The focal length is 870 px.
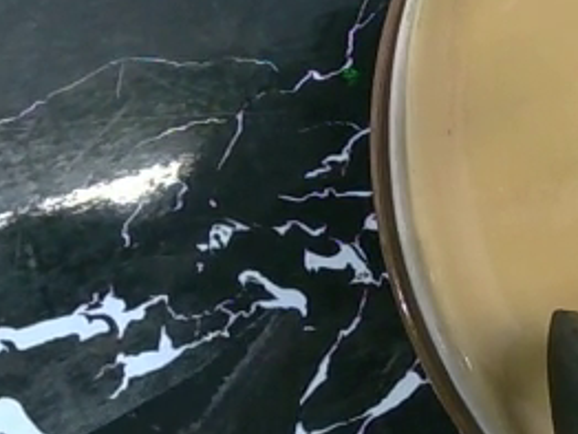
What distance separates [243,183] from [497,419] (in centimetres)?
12.2

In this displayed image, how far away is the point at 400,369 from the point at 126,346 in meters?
0.074

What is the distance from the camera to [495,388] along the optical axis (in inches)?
5.55

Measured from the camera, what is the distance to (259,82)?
0.247 meters

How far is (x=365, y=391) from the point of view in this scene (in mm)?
238

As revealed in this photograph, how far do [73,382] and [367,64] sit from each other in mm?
117

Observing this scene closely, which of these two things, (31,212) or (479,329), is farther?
(31,212)

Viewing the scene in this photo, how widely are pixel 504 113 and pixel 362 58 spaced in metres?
0.097

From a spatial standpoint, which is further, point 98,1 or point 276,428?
point 98,1

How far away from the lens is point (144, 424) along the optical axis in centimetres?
9.8

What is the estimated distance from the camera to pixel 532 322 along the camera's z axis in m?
0.145

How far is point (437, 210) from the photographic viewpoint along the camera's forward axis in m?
0.148

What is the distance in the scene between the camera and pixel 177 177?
24.5 cm

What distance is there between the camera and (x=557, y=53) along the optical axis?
0.522 ft

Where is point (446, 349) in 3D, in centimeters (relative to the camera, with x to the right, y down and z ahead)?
(2.6, 2.2, 14.3)

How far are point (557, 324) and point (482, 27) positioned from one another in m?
0.060

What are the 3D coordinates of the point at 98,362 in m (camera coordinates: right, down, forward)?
(-0.050, 0.039, 0.242)

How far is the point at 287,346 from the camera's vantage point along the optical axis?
5.35 inches

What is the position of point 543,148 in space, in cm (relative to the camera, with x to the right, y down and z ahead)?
(4.7, -1.3, 15.4)
